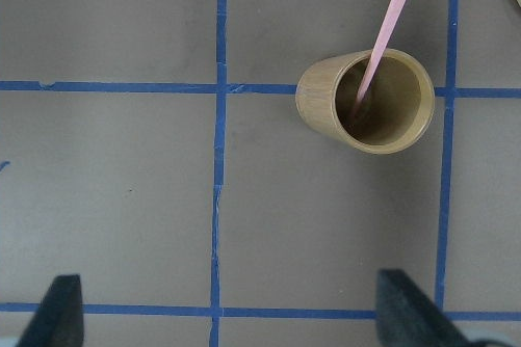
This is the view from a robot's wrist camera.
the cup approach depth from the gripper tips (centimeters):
27.3
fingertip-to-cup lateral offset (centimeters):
right 16.8
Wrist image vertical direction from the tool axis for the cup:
up
